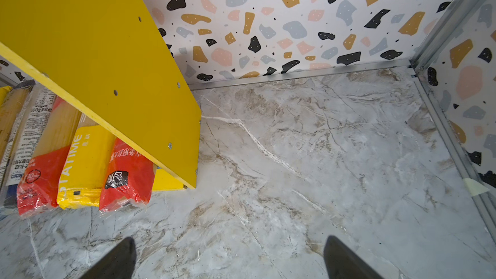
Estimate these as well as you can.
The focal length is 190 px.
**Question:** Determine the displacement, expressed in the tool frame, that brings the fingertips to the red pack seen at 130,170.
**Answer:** The fingertips will meet the red pack seen at 130,170 after a gripper-frame move of 137 millimetres to the left, 74 millimetres down and 161 millimetres forward.

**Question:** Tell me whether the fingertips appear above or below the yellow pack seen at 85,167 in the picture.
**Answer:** The fingertips appear below the yellow pack seen at 85,167 in the picture.

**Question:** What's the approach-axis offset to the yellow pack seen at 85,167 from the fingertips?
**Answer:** Roughly 188 millimetres.

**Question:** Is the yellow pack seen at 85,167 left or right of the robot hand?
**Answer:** That's left.

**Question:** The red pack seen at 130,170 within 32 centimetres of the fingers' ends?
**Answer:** yep

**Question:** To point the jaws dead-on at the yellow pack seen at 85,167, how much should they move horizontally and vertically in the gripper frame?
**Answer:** The gripper should go 224 millimetres to the left and 89 millimetres down.

